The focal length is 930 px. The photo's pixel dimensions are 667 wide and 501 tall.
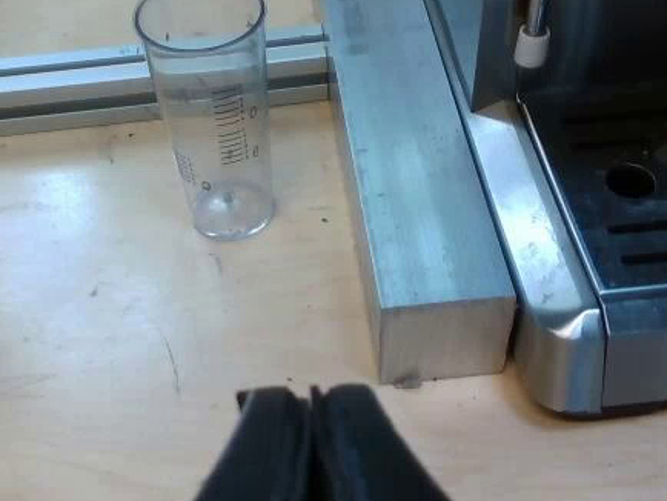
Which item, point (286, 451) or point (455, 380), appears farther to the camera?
point (455, 380)

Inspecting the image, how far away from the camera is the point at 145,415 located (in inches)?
14.86

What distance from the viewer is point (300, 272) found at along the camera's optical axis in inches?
16.75

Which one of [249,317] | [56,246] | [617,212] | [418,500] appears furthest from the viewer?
[56,246]

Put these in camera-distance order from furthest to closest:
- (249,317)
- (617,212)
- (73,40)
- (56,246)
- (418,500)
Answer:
(73,40) → (56,246) → (249,317) → (617,212) → (418,500)

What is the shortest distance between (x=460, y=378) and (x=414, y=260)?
0.058m

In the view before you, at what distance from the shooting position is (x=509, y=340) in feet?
1.210

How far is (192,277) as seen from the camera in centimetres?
42.6

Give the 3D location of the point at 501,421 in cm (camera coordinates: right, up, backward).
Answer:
(6.6, -6.8, -37.2)

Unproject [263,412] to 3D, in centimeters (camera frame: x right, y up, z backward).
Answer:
(-0.8, -1.9, -10.6)

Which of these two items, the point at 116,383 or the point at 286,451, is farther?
the point at 116,383

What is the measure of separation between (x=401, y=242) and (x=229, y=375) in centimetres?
9.2

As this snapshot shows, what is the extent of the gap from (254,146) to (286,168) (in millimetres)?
70

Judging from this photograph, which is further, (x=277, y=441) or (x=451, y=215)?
(x=451, y=215)

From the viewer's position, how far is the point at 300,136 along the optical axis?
0.487 m

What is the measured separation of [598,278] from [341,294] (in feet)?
0.383

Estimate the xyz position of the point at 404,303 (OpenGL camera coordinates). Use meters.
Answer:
(0.026, -0.020, -0.347)

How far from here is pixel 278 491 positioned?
8.9 cm

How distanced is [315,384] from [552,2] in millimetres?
181

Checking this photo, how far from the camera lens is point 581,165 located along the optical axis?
38.5 centimetres

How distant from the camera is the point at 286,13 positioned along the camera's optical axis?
56.0cm

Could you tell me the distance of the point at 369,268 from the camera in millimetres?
374

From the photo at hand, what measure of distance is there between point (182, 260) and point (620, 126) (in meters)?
0.201
